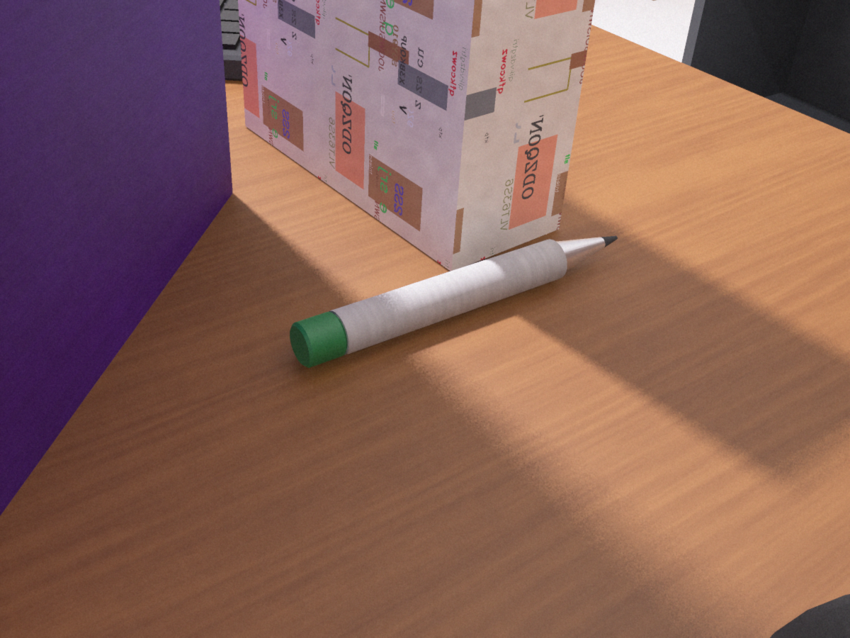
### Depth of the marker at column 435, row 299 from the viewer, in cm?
32.9 centimetres

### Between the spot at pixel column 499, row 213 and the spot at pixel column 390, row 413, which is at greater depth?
The spot at pixel column 499, row 213

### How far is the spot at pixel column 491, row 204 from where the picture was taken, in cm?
36.2 centimetres

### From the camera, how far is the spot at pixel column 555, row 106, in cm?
35.8 centimetres

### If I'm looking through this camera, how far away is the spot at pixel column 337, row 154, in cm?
40.4 centimetres

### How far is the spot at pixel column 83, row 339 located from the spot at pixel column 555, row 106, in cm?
18.8 centimetres

